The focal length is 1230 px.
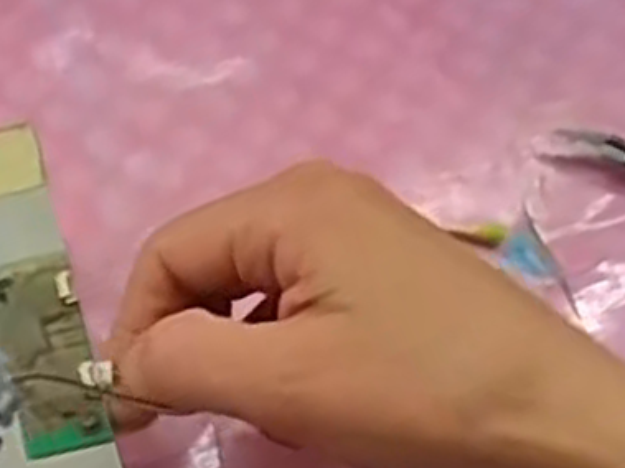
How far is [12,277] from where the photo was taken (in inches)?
11.82

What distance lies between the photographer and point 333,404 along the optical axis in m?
0.253

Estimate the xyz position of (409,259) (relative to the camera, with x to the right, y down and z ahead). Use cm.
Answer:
(2.0, 0.6, 26.6)

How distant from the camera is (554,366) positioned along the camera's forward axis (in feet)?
0.859

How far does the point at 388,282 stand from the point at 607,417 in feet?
0.174

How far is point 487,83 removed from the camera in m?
0.423

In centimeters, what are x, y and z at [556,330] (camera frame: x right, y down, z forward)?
(5.1, 2.1, 26.8)

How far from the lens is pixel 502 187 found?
401 millimetres

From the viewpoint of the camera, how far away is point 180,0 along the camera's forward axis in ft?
1.384

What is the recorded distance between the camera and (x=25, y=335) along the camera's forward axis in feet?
0.961

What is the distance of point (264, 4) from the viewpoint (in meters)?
0.425

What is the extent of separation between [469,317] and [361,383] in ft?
0.089

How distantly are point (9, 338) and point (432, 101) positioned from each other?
7.05 inches

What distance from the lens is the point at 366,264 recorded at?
0.263 m

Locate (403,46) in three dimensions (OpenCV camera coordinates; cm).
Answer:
(3.0, -6.2, 42.3)

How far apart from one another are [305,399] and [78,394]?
6.3 cm

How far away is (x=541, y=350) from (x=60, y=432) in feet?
0.364
